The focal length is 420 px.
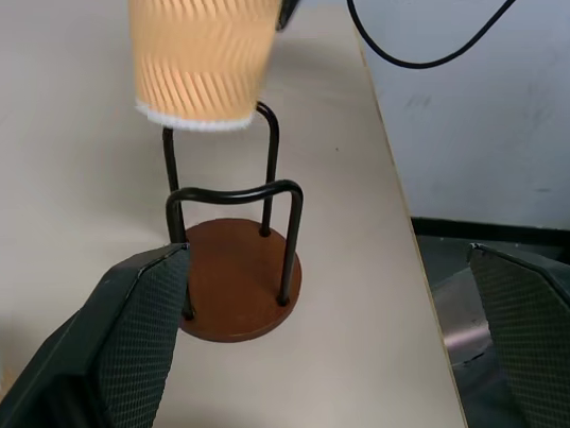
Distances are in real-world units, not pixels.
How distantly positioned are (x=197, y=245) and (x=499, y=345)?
25.2 centimetres

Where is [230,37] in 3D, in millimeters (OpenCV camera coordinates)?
(-23, -74, 178)

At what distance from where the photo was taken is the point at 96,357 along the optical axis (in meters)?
0.059

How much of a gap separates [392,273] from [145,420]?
0.882 feet

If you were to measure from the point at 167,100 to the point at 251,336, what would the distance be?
0.519 ft

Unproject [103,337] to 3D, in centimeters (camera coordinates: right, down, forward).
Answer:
(-2.7, 1.8, 6.1)

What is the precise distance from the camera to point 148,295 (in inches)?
2.98

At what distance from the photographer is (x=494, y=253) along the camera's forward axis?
9.4 centimetres

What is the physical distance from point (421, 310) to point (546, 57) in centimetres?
77.7

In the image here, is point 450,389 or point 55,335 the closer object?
point 55,335

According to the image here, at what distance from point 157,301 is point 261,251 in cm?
23.6

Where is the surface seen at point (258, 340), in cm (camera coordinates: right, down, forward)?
(-1.8, 8.4, 27.5)

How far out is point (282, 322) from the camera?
0.935ft

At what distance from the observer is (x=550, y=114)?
90.9 cm

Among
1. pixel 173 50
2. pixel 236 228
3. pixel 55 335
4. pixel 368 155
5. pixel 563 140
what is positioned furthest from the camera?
pixel 563 140

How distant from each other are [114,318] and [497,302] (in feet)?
0.255

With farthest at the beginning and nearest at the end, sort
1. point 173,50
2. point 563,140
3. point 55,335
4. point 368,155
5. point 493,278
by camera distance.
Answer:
point 563,140 > point 368,155 > point 173,50 > point 493,278 > point 55,335

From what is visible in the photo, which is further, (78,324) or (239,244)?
(239,244)

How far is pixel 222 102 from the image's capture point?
196mm

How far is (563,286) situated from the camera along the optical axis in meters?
0.072

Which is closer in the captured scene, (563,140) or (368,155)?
(368,155)

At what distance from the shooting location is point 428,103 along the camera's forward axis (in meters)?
0.892

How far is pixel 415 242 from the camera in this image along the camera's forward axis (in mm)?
344
